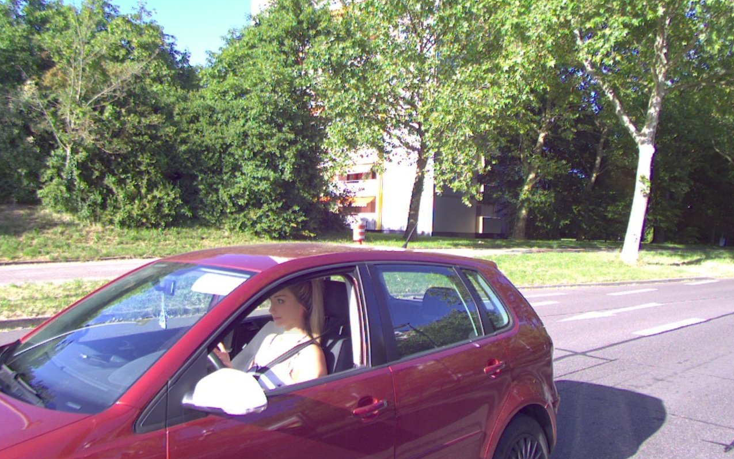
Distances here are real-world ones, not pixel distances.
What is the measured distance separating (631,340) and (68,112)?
19.5 meters

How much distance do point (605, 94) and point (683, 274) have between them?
10582 millimetres

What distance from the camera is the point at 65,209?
18.3 metres

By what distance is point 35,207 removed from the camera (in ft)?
60.0

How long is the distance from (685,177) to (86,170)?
49.2m

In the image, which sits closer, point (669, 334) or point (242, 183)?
point (669, 334)

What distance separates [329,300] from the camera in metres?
4.01

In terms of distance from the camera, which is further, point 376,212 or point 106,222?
point 376,212

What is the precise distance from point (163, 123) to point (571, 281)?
14404 mm

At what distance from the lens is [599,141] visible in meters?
42.3

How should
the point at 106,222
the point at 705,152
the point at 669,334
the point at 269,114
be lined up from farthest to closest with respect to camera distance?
the point at 705,152 > the point at 269,114 > the point at 106,222 > the point at 669,334

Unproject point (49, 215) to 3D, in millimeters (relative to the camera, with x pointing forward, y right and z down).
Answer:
(17732, -10376, -452)

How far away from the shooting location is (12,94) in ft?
63.1

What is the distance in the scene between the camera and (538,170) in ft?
121

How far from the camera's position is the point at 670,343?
8713 millimetres

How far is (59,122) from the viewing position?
1711 cm

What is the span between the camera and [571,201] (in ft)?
135

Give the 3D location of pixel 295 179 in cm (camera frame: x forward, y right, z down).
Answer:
(2364, -302, -199)

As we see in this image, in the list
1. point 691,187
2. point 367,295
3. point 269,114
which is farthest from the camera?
point 691,187

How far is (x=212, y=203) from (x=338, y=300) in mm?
18344

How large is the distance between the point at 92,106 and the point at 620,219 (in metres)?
36.0

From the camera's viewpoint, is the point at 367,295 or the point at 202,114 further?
the point at 202,114

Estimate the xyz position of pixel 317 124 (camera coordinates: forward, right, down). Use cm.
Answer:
(2863, -256, -510)
